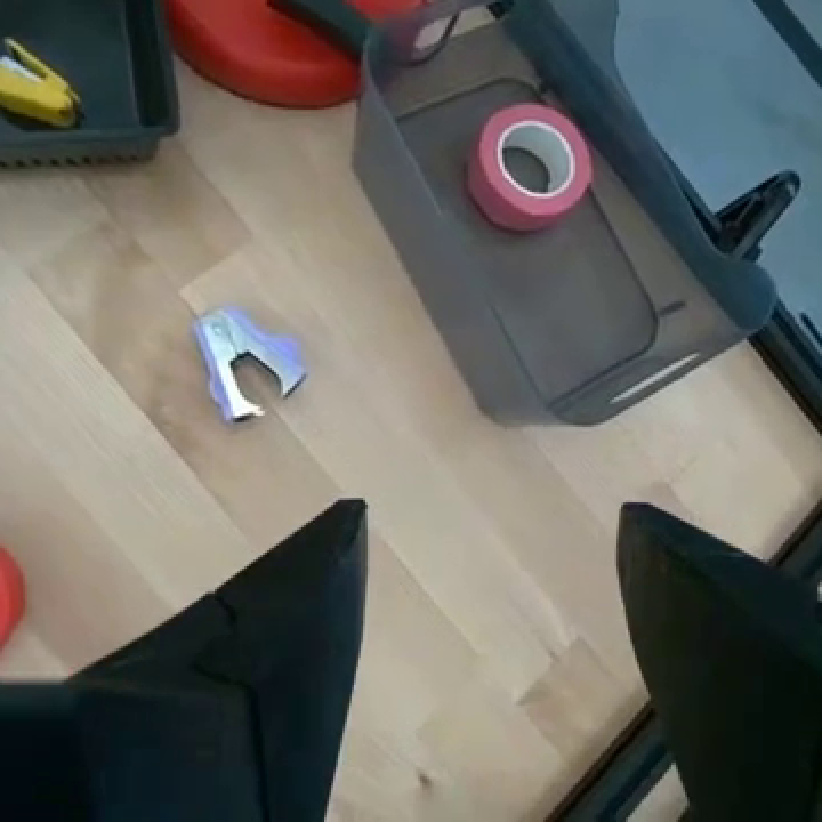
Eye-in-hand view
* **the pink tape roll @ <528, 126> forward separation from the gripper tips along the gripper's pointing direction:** 12.7 in
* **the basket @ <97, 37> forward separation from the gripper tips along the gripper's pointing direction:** 12.1 in
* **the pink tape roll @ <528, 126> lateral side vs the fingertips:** right
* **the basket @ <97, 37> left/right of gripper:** left
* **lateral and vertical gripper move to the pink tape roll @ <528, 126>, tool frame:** right 1.6 in, up 2.2 in
